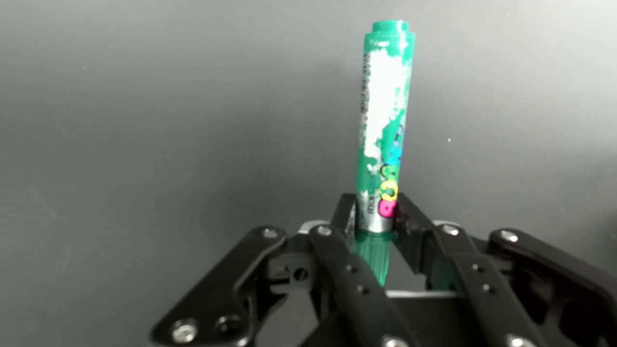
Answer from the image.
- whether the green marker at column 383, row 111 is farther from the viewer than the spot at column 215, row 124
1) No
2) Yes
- 1
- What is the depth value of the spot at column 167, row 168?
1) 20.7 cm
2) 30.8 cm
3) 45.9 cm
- 1
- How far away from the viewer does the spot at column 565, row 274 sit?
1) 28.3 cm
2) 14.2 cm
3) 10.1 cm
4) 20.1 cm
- 3
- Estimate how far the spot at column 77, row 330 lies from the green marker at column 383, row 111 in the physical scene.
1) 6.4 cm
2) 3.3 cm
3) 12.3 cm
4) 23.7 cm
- 4
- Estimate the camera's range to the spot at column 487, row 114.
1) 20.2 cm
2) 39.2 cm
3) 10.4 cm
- 1
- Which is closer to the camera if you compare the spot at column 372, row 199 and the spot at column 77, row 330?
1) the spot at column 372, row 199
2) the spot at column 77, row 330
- 1
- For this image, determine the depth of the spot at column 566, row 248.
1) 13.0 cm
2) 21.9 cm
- 2
